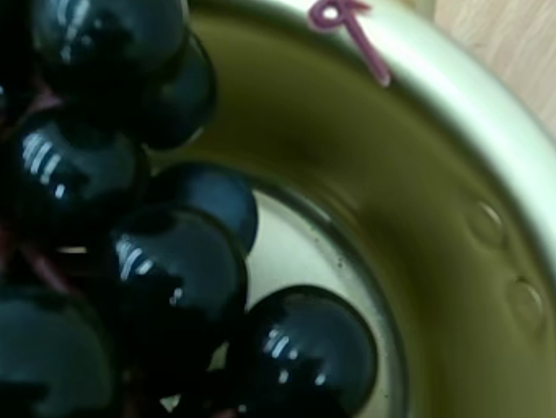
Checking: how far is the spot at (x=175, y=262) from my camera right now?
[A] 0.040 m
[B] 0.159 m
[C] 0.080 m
C

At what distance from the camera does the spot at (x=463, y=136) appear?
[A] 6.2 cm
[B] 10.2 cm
B

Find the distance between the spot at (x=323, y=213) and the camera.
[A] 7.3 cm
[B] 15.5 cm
B

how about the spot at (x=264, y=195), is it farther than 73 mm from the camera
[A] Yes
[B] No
A

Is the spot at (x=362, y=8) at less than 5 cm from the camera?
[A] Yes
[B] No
B

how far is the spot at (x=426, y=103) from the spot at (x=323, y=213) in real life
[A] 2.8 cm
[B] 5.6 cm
B

